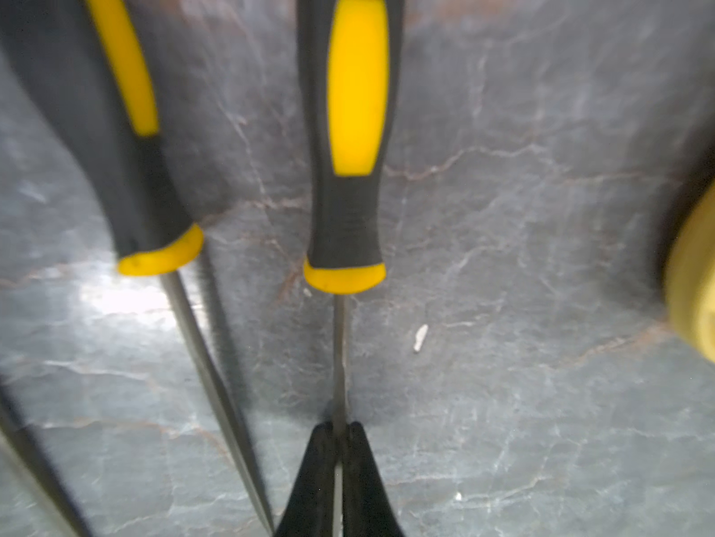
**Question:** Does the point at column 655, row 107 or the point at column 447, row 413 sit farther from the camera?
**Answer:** The point at column 447, row 413

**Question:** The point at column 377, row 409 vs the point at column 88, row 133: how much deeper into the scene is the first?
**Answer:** 5.6 centimeters

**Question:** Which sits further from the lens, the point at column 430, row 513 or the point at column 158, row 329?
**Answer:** The point at column 430, row 513

